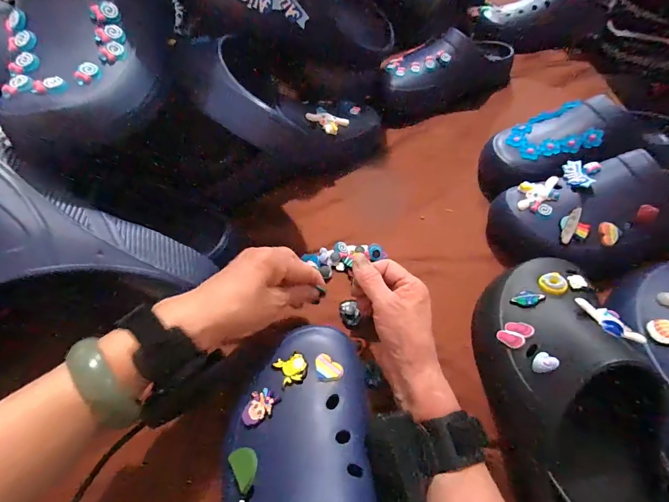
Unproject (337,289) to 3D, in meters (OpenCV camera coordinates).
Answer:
(0.003, 0.044, 0.418)

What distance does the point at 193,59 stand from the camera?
14.19 inches

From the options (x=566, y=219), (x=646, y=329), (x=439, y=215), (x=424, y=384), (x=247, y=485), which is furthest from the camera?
(x=439, y=215)

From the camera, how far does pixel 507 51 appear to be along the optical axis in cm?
65.1

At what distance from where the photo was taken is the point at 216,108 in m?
0.38

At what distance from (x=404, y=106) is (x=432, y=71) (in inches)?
2.90

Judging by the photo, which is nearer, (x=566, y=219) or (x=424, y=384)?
(x=424, y=384)

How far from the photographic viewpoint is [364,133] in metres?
0.52

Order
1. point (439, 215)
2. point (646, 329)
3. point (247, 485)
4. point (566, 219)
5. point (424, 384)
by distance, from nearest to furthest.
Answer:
point (247, 485), point (424, 384), point (646, 329), point (566, 219), point (439, 215)

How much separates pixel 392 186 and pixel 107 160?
1.147ft

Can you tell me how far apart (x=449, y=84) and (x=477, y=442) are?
51.8 centimetres

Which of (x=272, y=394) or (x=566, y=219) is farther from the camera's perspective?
(x=566, y=219)

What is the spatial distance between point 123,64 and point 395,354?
14.10 inches

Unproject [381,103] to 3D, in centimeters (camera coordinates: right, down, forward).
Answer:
(7.1, -22.6, 54.7)

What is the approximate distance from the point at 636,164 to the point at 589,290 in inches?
6.17

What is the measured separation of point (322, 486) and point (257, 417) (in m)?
0.07

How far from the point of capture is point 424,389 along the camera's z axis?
288mm

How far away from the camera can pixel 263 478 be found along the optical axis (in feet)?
0.85

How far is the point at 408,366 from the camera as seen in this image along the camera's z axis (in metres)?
0.30

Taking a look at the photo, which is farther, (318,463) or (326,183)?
(326,183)

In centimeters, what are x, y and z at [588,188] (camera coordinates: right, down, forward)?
(28.0, -7.0, 39.5)

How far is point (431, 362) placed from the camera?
302 mm

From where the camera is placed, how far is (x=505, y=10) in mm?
705
